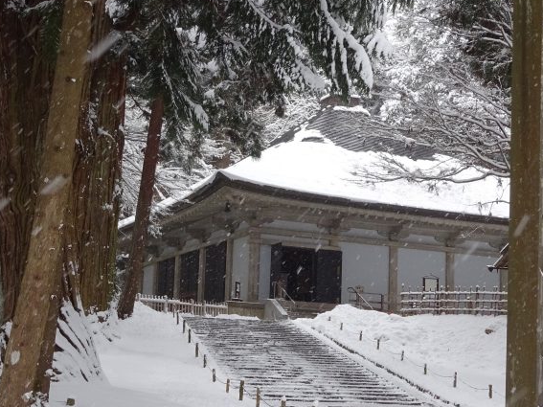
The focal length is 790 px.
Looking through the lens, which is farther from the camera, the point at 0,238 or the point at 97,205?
the point at 97,205

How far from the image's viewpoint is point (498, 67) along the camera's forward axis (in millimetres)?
17073

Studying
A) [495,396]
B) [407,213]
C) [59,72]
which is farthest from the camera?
[407,213]

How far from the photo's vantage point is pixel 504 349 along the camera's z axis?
20.3 meters

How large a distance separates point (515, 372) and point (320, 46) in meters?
5.77

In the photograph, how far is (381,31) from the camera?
361 inches

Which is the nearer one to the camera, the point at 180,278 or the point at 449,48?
the point at 449,48

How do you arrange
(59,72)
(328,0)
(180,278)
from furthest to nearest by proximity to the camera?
(180,278), (328,0), (59,72)

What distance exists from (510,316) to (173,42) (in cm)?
776

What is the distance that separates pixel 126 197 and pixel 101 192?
1621cm

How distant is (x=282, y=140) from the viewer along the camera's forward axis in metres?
33.8

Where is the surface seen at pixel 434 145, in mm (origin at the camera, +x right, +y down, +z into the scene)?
(3921, -1405, 18918)

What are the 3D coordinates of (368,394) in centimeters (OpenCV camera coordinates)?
(194, 383, 1576)

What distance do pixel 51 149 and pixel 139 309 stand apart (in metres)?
18.1

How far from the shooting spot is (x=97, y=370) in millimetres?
11900

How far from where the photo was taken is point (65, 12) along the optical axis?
21.9 ft

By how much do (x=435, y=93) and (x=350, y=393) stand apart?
7.39 m

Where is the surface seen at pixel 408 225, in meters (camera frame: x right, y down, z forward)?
(4.81, 0.77, 27.59)

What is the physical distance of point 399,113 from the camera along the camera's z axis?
62.7ft

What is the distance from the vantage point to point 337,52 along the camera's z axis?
8778 mm

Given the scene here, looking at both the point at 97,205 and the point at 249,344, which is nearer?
the point at 97,205

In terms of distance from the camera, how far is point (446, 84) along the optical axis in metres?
18.6

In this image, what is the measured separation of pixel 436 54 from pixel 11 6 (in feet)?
37.7
